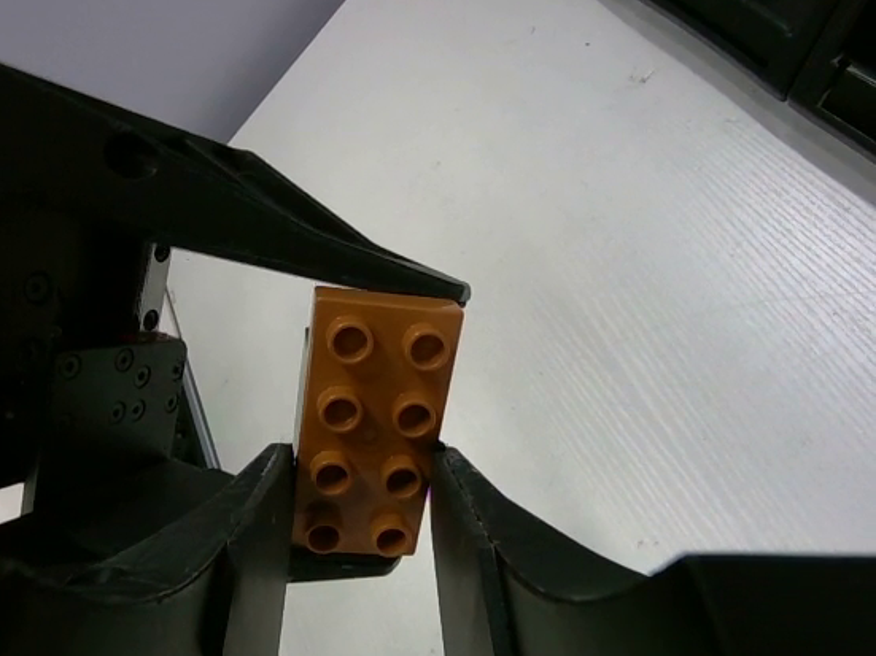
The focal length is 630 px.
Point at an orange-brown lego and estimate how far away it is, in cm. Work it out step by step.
Location: (383, 348)
Edges: (301, 417), (437, 432)
Size in pixels = √((437 − 301)² + (432 − 417)²) = 137 px
True size ≈ 3.0 cm
Depth = focal length × true size / size in pixels = 630 × 3.0 / 137 = 13.8 cm
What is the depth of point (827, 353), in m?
0.282
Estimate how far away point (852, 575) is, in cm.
3.3
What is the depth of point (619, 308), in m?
0.345
